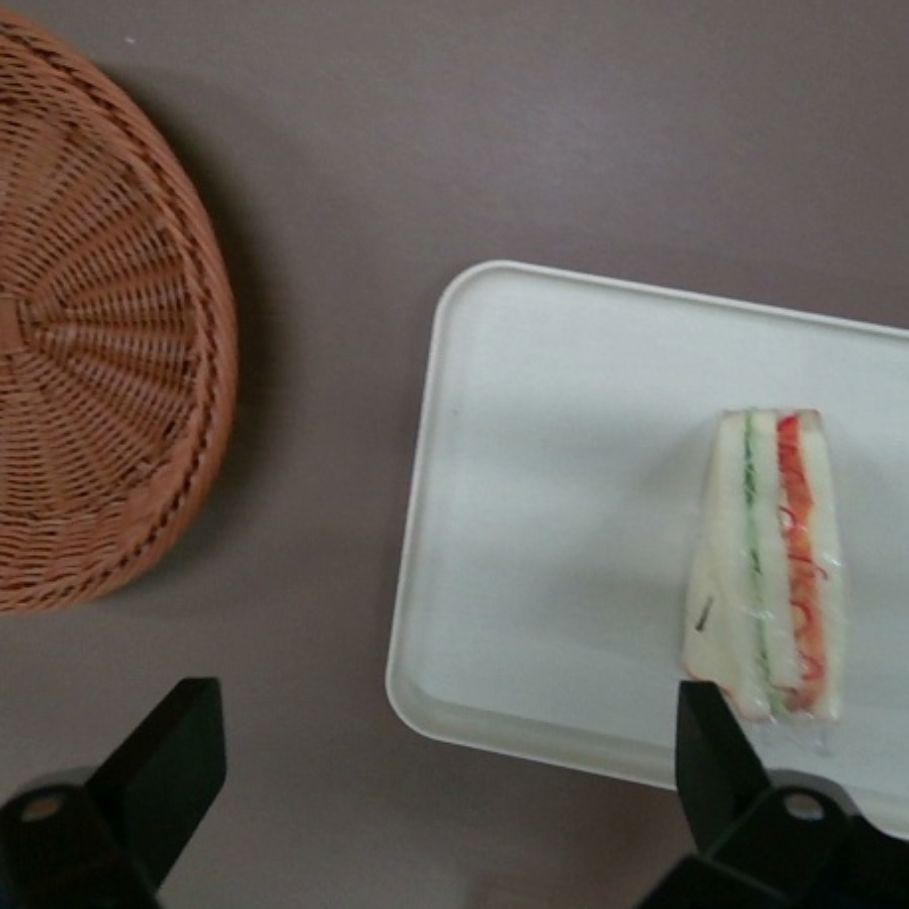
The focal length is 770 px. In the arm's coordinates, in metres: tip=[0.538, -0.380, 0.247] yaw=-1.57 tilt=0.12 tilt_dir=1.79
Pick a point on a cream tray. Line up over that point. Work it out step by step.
Cream tray: pixel (550, 493)
Spot straight below the gripper: (543, 454)
Error right in the image ≈ 0.004 m
Error up in the image ≈ -0.020 m
Image right, in the arm's axes = (cos(yaw), sin(yaw)) = (cos(-1.57), sin(-1.57)) = (0.001, -1.000)
Image up, in the arm's axes = (-sin(yaw), cos(yaw)) = (1.000, 0.001)
Move = error right · image right + error up · image up = 0.004 · (0.001, -1.000) + (-0.020) · (1.000, 0.001) = (-0.020, -0.004) m
New position = tip + move = (0.538, -0.380) + (-0.020, -0.004) = (0.518, -0.384) m
Distance to move = √((-0.020)² + (-0.004)²) = 0.02040 m
Lined up already (within 0.02 m)? 0.02040 ≥ 0.02, so no
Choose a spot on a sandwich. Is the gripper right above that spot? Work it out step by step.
Sandwich: pixel (771, 560)
Spot straight below the gripper: (543, 454)
Error right in the image ≈ 0.104 m
Error up in the image ≈ -0.033 m
Image right, in the arm's axes = (cos(yaw), sin(yaw)) = (cos(-1.57), sin(-1.57)) = (0.001, -1.000)
Image up, in the arm's axes = (-sin(yaw), cos(yaw)) = (1.000, 0.001)
Move = error right · image right + error up · image up = 0.104 · (0.001, -1.000) + (-0.033) · (1.000, 0.001) = (-0.033, -0.104) m
New position = tip + move = (0.538, -0.380) + (-0.033, -0.104) = (0.505, -0.484) m
Distance to move = √((-0.033)² + (-0.104)²) = 0.109 m
Lined up (within 0.02 m)? 0.109 ≥ 0.02, so no
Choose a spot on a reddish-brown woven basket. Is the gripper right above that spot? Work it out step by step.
Reddish-brown woven basket: pixel (10, 352)
Spot straight below the gripper: (543, 454)
Error right in the image ≈ -0.280 m
Error up in the image ≈ 0.056 m
Image right, in the arm's axes = (cos(yaw), sin(yaw)) = (cos(-1.57), sin(-1.57)) = (0.001, -1.000)
Image up, in the arm's axes = (-sin(yaw), cos(yaw)) = (1.000, 0.001)
Move = error right · image right + error up · image up = -0.280 · (0.001, -1.000) + 0.056 · (1.000, 0.001) = (0.056, 0.280) m
New position = tip + move = (0.538, -0.380) + (0.056, 0.280) = (0.594, -0.100) m
Distance to move = √(0.056² + 0.280²) = 0.286 m
Lined up (within 0.02 m)? 0.286 ≥ 0.02, so no
